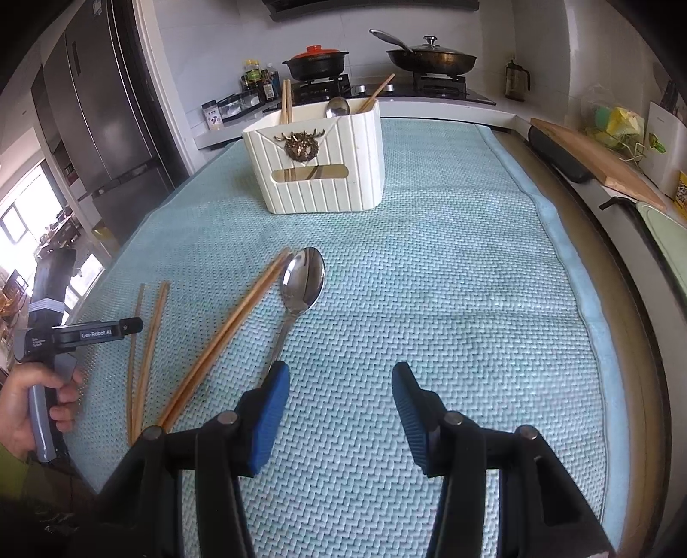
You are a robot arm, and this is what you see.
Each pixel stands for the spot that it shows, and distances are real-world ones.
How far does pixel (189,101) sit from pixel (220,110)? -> ~133 millimetres
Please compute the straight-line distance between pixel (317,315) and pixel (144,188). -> ~1167 millimetres
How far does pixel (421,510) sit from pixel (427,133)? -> ~658 millimetres
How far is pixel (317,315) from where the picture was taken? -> ~232 millimetres
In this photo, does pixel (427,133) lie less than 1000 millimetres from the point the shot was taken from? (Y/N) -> Y
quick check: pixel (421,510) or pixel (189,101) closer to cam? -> pixel (421,510)
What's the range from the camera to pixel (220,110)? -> ~722 millimetres
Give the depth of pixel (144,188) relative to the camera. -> ~862 millimetres
